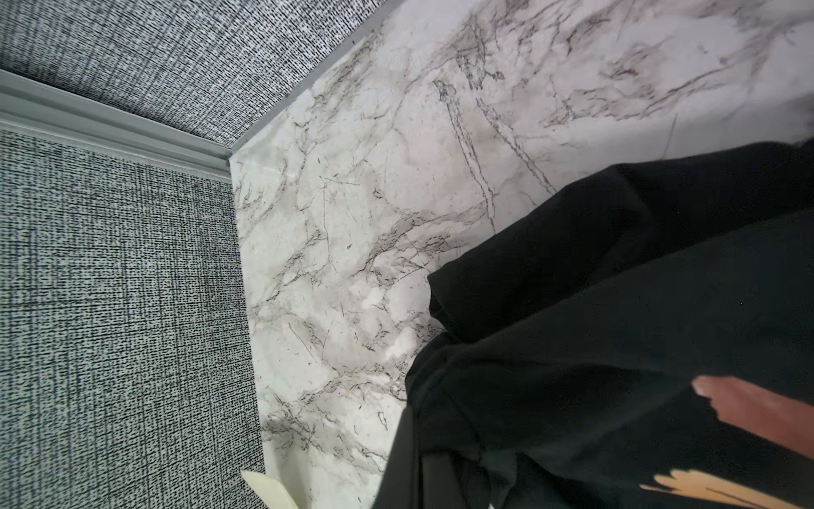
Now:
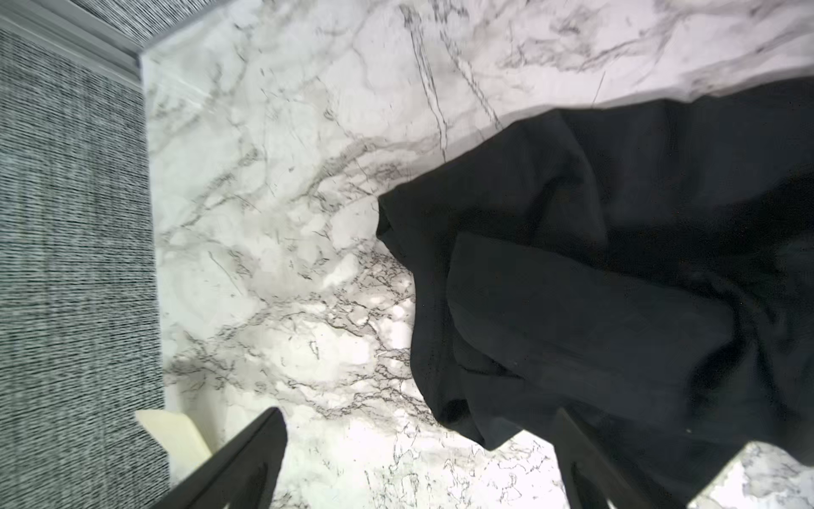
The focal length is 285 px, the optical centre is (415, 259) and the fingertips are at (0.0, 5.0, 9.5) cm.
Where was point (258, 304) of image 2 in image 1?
[331, 373]
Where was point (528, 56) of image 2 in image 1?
[576, 109]
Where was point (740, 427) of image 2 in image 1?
out of view
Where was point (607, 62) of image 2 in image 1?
[679, 102]
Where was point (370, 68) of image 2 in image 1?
[411, 144]
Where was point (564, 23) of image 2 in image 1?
[616, 67]
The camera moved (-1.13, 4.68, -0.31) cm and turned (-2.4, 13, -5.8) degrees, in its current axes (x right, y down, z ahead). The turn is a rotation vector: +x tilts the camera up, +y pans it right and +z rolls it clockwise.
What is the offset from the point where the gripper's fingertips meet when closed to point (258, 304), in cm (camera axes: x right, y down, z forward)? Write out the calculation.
Same point in image 1: (331, 373)
Lens distortion: small, but non-square pixels can throw off triangulation
Depth ≈ 28.1 cm
Right of the camera ≈ -15.5 cm
Down from the camera ≈ 4.2 cm
From the fingertips = (right, down, depth) - fingertips = (-15.5, 4.2, 28.1) - (0.0, 5.0, 9.5) = (-15.5, -0.8, 18.6) cm
Is that point where the fingertips would close? no
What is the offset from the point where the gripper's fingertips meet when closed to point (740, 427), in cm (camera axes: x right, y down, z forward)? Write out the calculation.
Same point in image 1: out of view, so can't triangulate
Depth ≈ 13.4 cm
Right of the camera ≈ 15.4 cm
Down from the camera ≈ 7.4 cm
From the fingertips = (right, down, depth) - fingertips = (15.4, 7.4, 13.4) - (0.0, 5.0, 9.5) = (15.4, 2.4, 3.9) cm
Is that point where the fingertips would close? no
